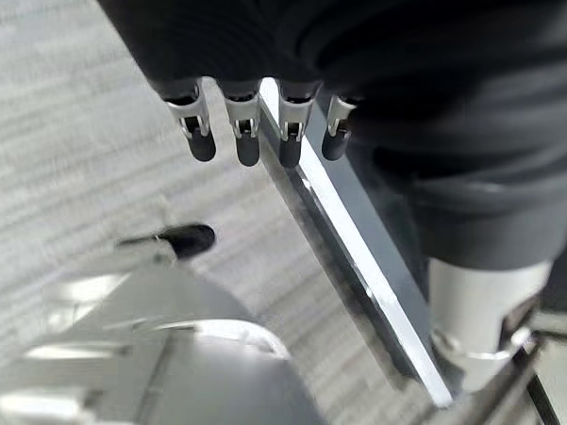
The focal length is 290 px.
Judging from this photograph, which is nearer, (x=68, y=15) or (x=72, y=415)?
(x=72, y=415)

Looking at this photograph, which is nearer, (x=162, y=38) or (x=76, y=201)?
(x=162, y=38)

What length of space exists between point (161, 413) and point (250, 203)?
0.547 meters

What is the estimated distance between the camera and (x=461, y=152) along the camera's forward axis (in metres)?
0.051

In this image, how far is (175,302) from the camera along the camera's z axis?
208 mm

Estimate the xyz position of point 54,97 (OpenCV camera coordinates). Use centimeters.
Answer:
(-42.9, -21.5, 57.2)

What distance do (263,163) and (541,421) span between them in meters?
1.196

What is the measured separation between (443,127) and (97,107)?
0.694 metres

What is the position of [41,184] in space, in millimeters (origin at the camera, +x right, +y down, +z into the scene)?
(-432, -50, 541)

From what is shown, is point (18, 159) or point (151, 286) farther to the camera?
point (18, 159)

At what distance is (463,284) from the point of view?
2.64 inches

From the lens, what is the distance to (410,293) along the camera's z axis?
0.598 metres

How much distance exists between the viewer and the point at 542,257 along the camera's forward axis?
59 millimetres

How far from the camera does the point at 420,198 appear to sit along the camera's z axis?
61 mm

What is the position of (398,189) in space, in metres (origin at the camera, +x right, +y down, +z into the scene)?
(0.026, -0.005, 0.066)

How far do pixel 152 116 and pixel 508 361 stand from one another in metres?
1.223

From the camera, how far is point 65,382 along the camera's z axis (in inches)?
5.47

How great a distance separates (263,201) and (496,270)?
62.6cm

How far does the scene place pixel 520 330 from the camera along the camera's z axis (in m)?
0.073

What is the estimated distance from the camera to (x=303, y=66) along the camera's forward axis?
0.233ft

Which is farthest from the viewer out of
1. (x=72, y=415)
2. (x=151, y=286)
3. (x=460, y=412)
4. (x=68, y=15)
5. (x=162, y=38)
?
(x=460, y=412)

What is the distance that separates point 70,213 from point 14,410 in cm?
50.9

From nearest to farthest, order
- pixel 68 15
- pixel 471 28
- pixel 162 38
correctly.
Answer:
1. pixel 471 28
2. pixel 162 38
3. pixel 68 15
